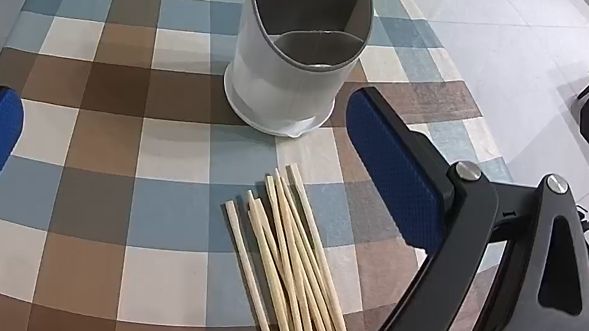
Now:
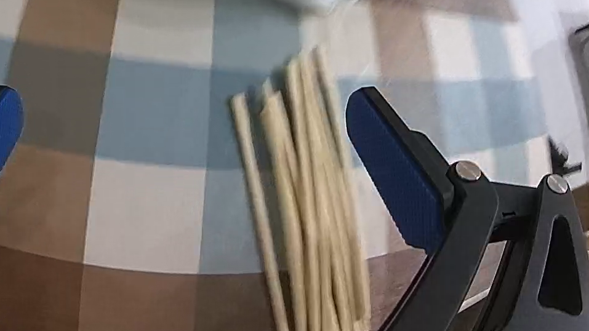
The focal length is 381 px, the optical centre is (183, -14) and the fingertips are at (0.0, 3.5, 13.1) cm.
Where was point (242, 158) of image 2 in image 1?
[235, 245]
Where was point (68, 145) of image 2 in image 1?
[103, 238]
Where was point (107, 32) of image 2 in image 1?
[132, 162]
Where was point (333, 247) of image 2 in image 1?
[312, 306]
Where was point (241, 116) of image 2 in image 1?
[233, 215]
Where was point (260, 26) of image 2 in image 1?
[246, 154]
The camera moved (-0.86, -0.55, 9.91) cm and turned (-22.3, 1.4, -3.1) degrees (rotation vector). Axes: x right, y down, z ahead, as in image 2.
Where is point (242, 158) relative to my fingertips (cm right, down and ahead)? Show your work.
Match in image 1: (235, 245)
Lens distortion: too large to triangulate
Depth by eye ≈ 20.4 cm
Right of the camera ≈ 3.5 cm
Down from the camera ≈ 10.1 cm
Offset = (right, down, depth) - fingertips = (3.5, 10.1, 20.4) - (0.0, 3.5, 13.1) = (3.5, 6.6, 7.3) cm
Would the fingertips close on that exact spot? no
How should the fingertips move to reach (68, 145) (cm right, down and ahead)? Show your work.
Match in image 1: (103, 238)
Lens distortion: too large to triangulate
Depth by eye ≈ 19.5 cm
Right of the camera ≈ -6.5 cm
Down from the camera ≈ 9.0 cm
Offset = (right, down, depth) - fingertips = (-6.5, 9.0, 19.5) - (0.0, 3.5, 13.1) = (-6.5, 5.5, 6.4) cm
Would the fingertips close on that exact spot? no
